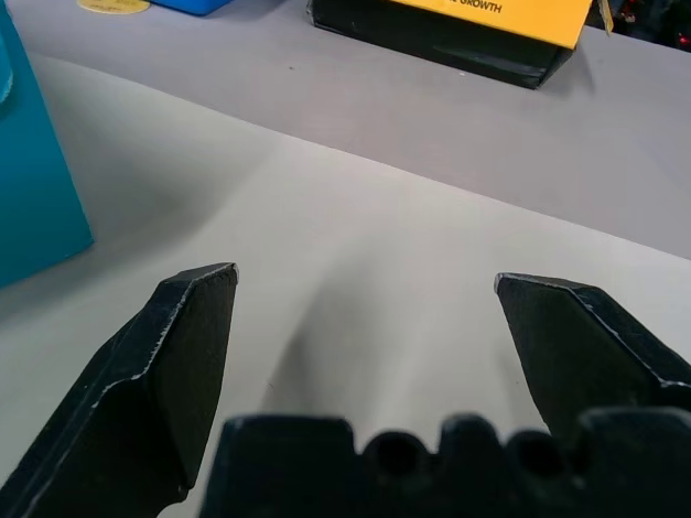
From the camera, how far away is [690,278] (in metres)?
0.170

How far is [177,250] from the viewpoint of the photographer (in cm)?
14.1

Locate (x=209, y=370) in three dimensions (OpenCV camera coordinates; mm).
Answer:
(-24, 20, 78)

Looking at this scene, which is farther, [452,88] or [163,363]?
[452,88]

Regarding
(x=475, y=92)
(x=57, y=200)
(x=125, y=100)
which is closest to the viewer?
(x=57, y=200)

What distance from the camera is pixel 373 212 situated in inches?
6.74

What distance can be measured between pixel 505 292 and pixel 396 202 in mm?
85

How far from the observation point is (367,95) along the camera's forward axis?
0.804 feet

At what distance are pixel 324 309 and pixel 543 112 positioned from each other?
8.30 inches

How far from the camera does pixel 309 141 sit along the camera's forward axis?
0.201 meters

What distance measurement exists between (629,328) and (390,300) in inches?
3.10

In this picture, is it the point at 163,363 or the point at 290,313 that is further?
the point at 290,313

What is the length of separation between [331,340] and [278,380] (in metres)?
0.020

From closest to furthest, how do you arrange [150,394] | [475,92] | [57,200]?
[150,394]
[57,200]
[475,92]

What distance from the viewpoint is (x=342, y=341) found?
12.8 cm

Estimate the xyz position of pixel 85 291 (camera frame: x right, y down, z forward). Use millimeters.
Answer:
(-76, 10, 126)

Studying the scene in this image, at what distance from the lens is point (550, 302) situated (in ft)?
0.264

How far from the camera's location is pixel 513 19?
24.5 centimetres

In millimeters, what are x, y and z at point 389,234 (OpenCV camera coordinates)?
(16, -9, 163)

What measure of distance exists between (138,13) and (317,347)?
0.261 m

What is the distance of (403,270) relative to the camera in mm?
150

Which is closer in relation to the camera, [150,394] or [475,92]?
[150,394]

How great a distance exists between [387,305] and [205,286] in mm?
72
